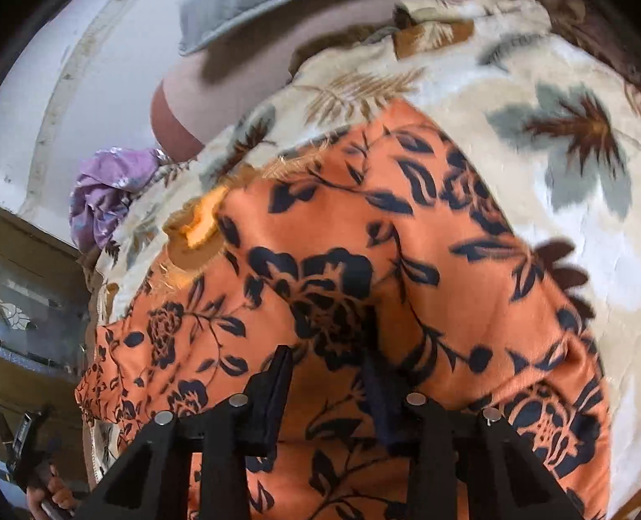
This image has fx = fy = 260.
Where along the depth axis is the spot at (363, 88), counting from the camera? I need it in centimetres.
About 23.5 centimetres.
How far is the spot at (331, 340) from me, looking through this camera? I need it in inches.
About 4.9 inches.
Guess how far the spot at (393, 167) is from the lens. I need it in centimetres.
About 14.5 centimetres.
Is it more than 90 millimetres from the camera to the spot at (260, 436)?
No.
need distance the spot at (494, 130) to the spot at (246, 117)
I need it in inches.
About 14.2 inches.
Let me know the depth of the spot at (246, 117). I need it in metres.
About 0.361 metres.
